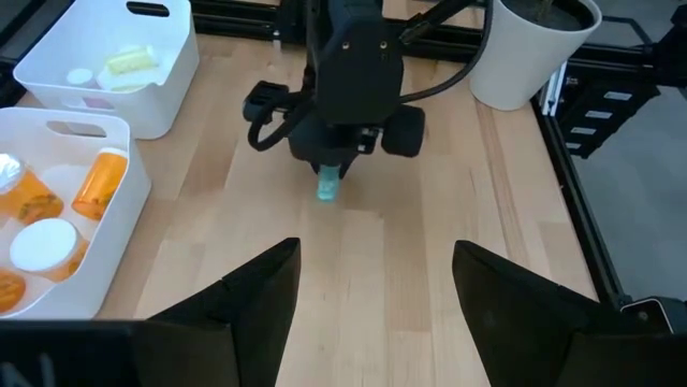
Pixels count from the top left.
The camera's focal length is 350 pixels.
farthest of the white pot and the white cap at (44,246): the white pot
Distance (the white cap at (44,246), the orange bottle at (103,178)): 8.9 centimeters
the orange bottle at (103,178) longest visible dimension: 7.2 centimeters
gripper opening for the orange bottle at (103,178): 3.0 centimeters
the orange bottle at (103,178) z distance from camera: 34.6 centimeters
